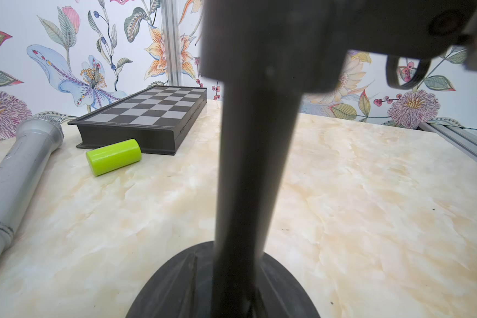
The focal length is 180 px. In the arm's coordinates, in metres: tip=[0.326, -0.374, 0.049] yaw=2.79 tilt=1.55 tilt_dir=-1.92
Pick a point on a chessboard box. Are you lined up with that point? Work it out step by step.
Chessboard box: pixel (157, 139)
Going straight down, the gripper lands at: (219, 311)
Gap right in the picture ≈ -0.093 m
Gap up in the picture ≈ 0.193 m
Picture right, in the arm's axes = (cos(yaw), sin(yaw)) = (cos(2.79), sin(2.79)) = (-0.939, 0.344)
Picture up, in the arm's axes = (-sin(yaw), cos(yaw)) = (-0.344, -0.939)
Move = gap right × picture right + gap up × picture up = -0.093 × (-0.939, 0.344) + 0.193 × (-0.344, -0.939) = (0.021, -0.213) m
Target = tip + move = (0.326, -0.374) + (0.021, -0.213) = (0.347, -0.587) m
Length of the move = √(0.021² + (-0.213)²) = 0.214 m
Lined up (within 0.02 m)? 0.214 ≥ 0.02, so no
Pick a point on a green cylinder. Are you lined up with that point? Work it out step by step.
Green cylinder: pixel (117, 155)
Going straight down, the gripper lands at: (219, 311)
Gap right in the picture ≈ -0.129 m
Gap up in the picture ≈ 0.145 m
Picture right, in the arm's axes = (cos(yaw), sin(yaw)) = (cos(2.79), sin(2.79)) = (-0.939, 0.344)
Picture up, in the arm's axes = (-sin(yaw), cos(yaw)) = (-0.344, -0.939)
Move = gap right × picture right + gap up × picture up = -0.129 × (-0.939, 0.344) + 0.145 × (-0.344, -0.939) = (0.071, -0.181) m
Target = tip + move = (0.326, -0.374) + (0.071, -0.181) = (0.397, -0.555) m
Length of the move = √(0.071² + (-0.181)²) = 0.194 m
Lined up (within 0.02 m)? 0.194 ≥ 0.02, so no
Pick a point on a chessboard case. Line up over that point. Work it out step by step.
Chessboard case: pixel (154, 116)
Going straight down, the gripper lands at: (219, 311)
Gap right in the picture ≈ -0.113 m
Gap up in the picture ≈ 0.243 m
Picture right, in the arm's axes = (cos(yaw), sin(yaw)) = (cos(2.79), sin(2.79)) = (-0.939, 0.344)
Picture up, in the arm's axes = (-sin(yaw), cos(yaw)) = (-0.344, -0.939)
Move = gap right × picture right + gap up × picture up = -0.113 × (-0.939, 0.344) + 0.243 × (-0.344, -0.939) = (0.023, -0.267) m
Target = tip + move = (0.326, -0.374) + (0.023, -0.267) = (0.349, -0.641) m
Length of the move = √(0.023² + (-0.267)²) = 0.268 m
Lined up to begin with (within 0.02 m)? 0.268 ≥ 0.02, so no
